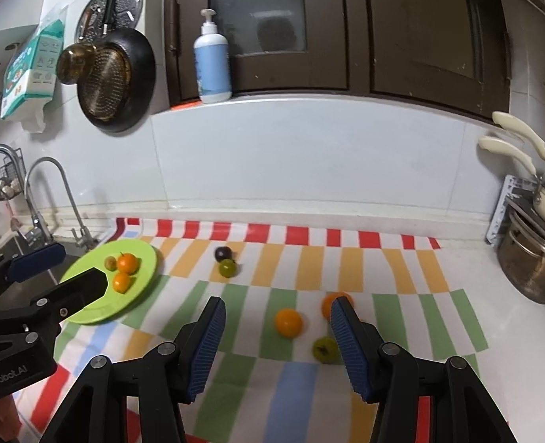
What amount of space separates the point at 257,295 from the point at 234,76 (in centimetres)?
40.1

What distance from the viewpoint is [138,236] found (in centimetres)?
49.1

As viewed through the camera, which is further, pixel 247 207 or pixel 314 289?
pixel 247 207

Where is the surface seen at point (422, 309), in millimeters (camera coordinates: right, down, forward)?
(211, 121, 279)

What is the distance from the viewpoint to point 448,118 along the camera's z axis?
0.320m

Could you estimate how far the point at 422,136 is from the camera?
349 mm

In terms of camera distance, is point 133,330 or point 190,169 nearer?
point 133,330

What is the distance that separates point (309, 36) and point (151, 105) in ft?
1.064

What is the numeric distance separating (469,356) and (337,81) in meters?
0.487

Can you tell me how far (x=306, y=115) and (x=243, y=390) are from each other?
39.6 cm

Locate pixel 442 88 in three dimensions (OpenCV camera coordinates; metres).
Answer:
(0.335, -0.273, 0.345)

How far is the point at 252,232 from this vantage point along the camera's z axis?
0.463 meters

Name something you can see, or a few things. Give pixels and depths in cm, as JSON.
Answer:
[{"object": "checkered cloth", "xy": [294, 392], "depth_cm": 20.5}, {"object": "loose orange", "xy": [288, 322], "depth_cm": 26.1}, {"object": "green fruit", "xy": [228, 268], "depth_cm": 36.1}, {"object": "yellow-green fruit", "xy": [324, 350], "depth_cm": 22.9}]

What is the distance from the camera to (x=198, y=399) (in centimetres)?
19.7

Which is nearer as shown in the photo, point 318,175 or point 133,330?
point 133,330

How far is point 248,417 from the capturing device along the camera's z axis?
181 mm

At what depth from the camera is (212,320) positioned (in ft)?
0.322

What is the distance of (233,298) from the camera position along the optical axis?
1.081ft
